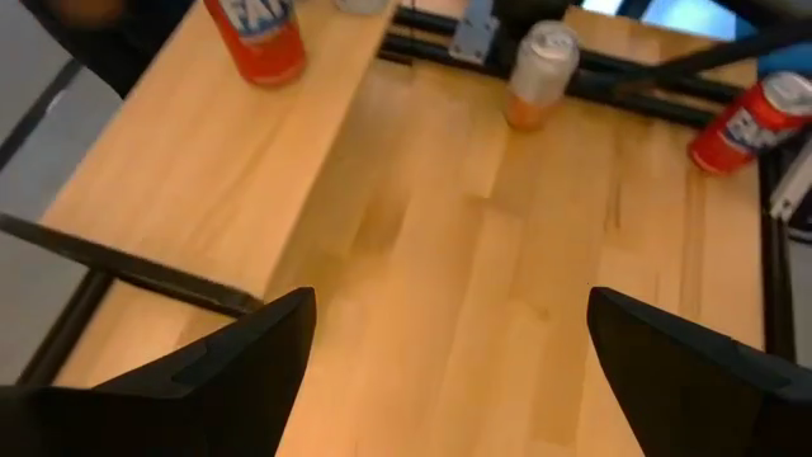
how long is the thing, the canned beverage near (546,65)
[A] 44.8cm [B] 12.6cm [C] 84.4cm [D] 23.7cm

[B]

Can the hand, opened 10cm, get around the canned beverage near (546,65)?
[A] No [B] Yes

[B]

